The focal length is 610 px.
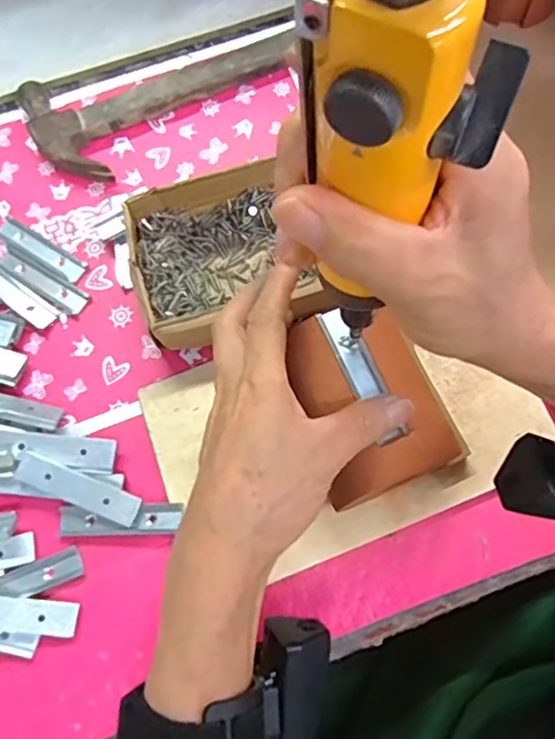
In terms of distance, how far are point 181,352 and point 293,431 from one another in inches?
6.42

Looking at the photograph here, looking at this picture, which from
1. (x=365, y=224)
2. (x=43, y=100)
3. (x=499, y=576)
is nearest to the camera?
(x=365, y=224)

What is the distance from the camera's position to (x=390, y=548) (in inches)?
14.98

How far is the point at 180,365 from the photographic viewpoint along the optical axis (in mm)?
427

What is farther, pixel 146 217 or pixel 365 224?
pixel 146 217

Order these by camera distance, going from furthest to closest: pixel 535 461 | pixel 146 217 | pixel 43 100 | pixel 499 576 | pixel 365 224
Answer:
pixel 43 100
pixel 146 217
pixel 499 576
pixel 535 461
pixel 365 224

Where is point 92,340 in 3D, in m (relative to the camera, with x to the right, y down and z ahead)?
(-0.131, -0.021, 0.436)

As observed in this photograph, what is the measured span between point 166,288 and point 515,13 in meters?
0.356

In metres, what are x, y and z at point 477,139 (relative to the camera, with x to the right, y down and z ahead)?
(0.051, -0.058, 0.148)

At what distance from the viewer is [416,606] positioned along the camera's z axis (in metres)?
0.371

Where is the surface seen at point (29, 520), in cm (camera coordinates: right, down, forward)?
(-15.6, 9.4, 39.8)

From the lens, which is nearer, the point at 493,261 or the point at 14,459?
the point at 493,261

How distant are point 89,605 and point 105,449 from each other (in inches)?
3.63

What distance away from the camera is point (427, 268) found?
0.182 m

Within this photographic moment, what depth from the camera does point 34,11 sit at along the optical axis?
50.9 centimetres

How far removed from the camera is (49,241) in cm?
45.7

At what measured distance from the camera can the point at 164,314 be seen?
0.412 meters

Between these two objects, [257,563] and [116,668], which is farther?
[116,668]

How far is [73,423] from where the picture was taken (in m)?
0.418

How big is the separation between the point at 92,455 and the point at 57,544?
0.190 feet

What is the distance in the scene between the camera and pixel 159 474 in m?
0.400

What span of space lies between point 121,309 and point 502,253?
311 mm

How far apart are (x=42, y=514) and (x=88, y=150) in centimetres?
28.2
